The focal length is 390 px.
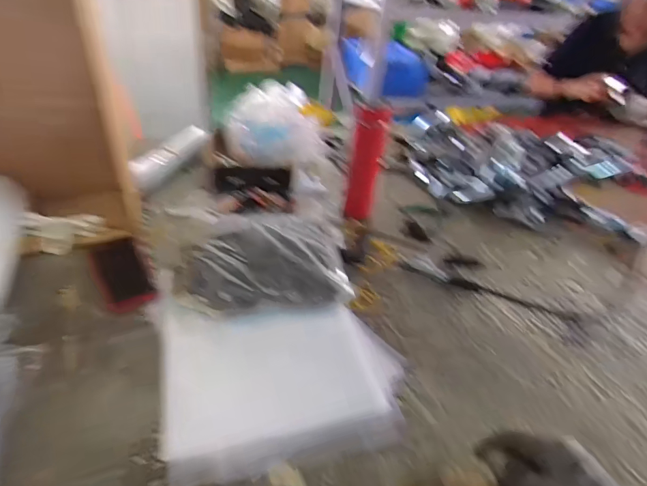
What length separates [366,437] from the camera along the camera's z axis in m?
0.449

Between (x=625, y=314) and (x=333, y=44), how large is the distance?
92.40 inches

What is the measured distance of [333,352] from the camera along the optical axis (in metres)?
0.527

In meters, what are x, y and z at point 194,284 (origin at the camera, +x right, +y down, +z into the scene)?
(-0.191, 0.062, 0.566)

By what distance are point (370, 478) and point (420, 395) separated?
0.413ft

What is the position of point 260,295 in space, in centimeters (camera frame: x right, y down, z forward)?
(-9.0, 7.5, 55.2)

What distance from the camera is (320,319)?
55.3 cm

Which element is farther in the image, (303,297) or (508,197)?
(508,197)

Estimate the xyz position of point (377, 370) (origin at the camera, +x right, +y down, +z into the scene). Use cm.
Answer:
(7.0, 16.8, 51.8)

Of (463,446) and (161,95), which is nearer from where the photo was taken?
(463,446)

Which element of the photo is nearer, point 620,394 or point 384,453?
point 384,453

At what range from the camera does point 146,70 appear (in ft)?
4.678

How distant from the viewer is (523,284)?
721 millimetres

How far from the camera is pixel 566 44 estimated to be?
176.9 centimetres

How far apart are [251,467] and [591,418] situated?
420mm

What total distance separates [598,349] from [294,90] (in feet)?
8.378

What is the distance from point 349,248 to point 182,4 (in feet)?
4.148

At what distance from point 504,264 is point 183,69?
138.7cm

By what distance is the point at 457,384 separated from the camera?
1.760 ft

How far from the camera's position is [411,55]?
2.445 m

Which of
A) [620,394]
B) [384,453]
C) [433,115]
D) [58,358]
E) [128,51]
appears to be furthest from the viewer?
[128,51]

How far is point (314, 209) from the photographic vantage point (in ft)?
2.753

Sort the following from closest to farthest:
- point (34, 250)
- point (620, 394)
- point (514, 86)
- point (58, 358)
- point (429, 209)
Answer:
point (58, 358)
point (620, 394)
point (34, 250)
point (429, 209)
point (514, 86)
